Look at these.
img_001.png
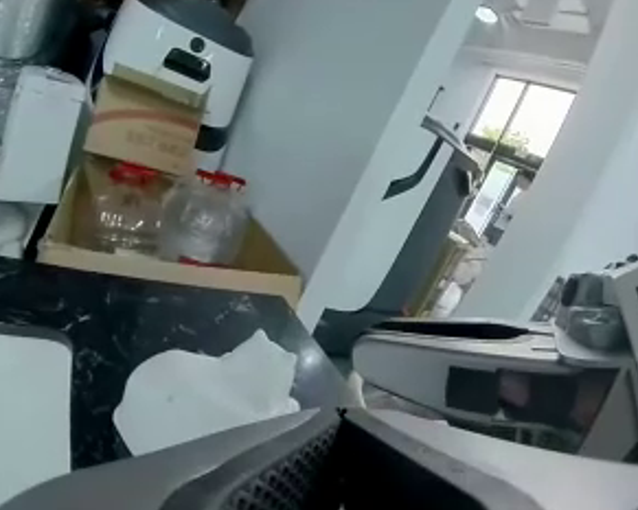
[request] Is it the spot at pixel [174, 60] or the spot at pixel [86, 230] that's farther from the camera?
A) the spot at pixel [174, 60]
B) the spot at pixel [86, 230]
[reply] A)
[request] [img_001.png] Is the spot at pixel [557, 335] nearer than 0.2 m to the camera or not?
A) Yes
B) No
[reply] A)
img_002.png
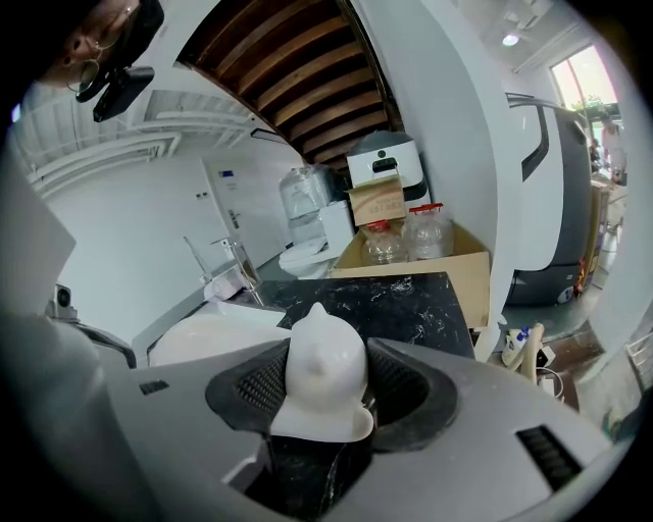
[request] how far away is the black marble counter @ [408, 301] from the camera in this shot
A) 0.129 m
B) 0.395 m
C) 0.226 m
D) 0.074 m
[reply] C)
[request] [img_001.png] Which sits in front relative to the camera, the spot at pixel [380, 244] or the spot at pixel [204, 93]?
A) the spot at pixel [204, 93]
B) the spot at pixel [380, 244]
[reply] A)
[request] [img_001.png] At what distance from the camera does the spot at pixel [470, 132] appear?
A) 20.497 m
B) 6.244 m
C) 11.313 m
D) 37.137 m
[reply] B)
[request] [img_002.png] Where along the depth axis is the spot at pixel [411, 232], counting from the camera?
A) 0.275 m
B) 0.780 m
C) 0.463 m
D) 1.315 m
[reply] B)
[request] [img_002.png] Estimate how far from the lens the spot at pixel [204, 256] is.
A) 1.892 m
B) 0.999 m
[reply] A)
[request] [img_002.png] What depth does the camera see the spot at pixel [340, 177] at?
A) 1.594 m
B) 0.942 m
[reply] A)
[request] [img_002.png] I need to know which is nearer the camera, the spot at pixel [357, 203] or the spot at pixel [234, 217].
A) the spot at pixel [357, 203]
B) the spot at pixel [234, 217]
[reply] A)
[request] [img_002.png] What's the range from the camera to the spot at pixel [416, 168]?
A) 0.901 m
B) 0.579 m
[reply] A)
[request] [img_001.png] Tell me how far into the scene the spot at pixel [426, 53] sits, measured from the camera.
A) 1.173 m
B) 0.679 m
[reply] B)
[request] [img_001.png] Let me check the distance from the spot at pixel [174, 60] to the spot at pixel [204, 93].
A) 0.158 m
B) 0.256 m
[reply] A)
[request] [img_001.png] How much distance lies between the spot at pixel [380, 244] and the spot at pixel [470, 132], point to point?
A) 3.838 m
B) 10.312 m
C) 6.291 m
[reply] C)
